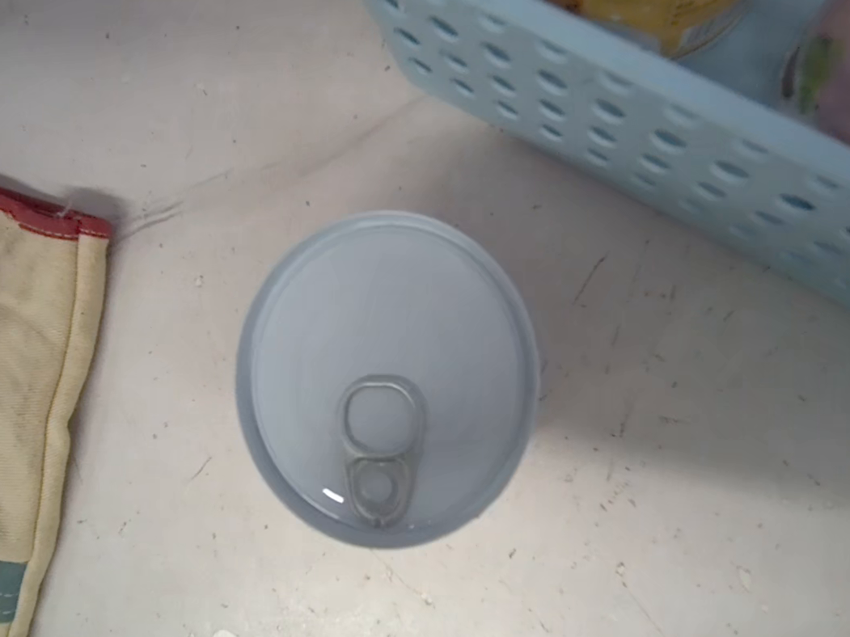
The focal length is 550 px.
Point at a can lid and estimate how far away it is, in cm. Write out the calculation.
Location: (386, 349)
Endpoints: (238, 373), (538, 385)
Apparent size = √((538 − 238)² + (385 − 373)²) = 300 px
Real size ≈ 7.6 cm
Depth = focal length × real size ÷ apparent size = 550 × 7.6 ÷ 300 = 13.9 cm
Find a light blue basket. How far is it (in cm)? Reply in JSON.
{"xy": [768, 194], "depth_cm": 12.0}
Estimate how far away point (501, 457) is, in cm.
12.7
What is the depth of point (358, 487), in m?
0.13
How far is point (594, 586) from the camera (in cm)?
17.8
